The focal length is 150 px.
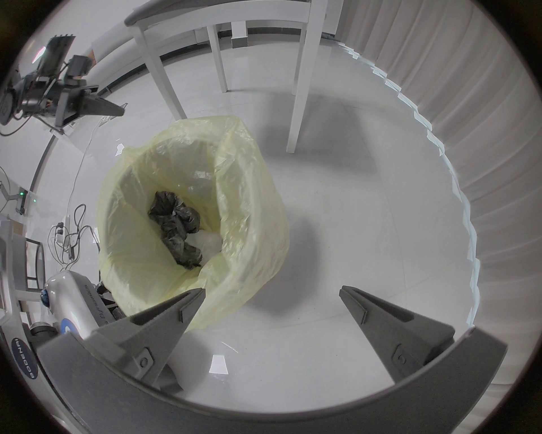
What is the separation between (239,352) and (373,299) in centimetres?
40.5

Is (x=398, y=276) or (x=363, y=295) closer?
(x=363, y=295)

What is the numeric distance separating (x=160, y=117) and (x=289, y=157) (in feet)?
2.174

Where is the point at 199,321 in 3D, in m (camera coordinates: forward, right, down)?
(0.116, -0.069, 0.101)

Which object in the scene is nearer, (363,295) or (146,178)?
(363,295)

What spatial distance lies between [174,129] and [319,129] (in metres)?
0.500

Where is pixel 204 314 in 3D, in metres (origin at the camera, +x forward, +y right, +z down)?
(0.114, -0.062, 0.090)

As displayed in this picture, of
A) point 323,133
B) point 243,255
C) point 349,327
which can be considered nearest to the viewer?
point 243,255

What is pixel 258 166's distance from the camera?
14.8 cm

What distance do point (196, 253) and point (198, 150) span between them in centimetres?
18.9

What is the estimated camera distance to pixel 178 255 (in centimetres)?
23.9

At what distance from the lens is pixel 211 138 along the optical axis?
5.95 inches

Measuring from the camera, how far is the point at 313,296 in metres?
0.338

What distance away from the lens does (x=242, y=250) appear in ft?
0.405

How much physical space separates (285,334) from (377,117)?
3.133 feet

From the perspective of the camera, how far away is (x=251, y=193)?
135mm

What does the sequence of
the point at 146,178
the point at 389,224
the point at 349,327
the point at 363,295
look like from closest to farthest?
1. the point at 363,295
2. the point at 146,178
3. the point at 349,327
4. the point at 389,224

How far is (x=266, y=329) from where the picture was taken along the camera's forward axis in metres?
0.314

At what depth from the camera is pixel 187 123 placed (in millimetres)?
157

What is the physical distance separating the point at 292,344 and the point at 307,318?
83mm

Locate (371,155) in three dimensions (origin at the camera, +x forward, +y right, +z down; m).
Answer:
(0.462, 0.382, -0.237)

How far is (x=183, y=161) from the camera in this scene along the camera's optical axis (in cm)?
18.0
